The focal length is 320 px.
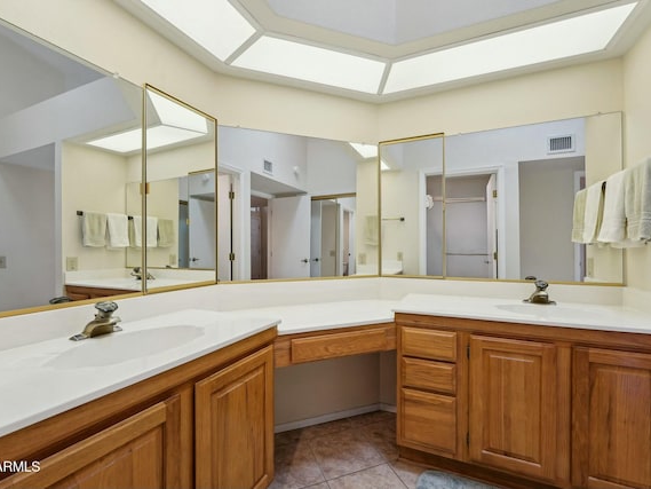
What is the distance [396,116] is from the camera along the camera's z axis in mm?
2384

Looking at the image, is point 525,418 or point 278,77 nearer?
point 525,418

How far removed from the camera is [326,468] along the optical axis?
180 cm

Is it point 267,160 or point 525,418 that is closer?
point 525,418

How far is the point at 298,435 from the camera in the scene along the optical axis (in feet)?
6.97

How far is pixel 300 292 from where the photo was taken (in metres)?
2.20

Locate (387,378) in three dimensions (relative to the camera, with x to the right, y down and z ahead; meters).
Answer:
(0.47, 1.01, 2.44)

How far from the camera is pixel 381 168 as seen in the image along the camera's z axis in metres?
2.41

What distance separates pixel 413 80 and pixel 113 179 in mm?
1875

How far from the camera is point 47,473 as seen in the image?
2.27 feet

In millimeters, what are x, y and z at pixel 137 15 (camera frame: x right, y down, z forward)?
(-881, -1074, 1502)

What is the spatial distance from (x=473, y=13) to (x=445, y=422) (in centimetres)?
213

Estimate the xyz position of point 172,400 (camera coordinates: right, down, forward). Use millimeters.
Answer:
(-474, 480, 990)

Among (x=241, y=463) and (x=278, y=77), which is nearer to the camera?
(x=241, y=463)

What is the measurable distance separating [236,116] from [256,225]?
2.32ft

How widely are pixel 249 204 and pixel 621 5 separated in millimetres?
2136

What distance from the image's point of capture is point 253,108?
2097 mm

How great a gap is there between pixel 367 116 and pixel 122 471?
2.37 metres

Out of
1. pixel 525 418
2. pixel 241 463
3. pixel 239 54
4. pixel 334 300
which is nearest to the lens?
pixel 241 463

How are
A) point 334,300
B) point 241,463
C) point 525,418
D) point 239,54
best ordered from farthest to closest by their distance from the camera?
1. point 334,300
2. point 239,54
3. point 525,418
4. point 241,463

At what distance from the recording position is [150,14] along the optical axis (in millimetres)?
1497

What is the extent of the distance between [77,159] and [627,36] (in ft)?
9.00

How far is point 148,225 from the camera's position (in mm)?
1625
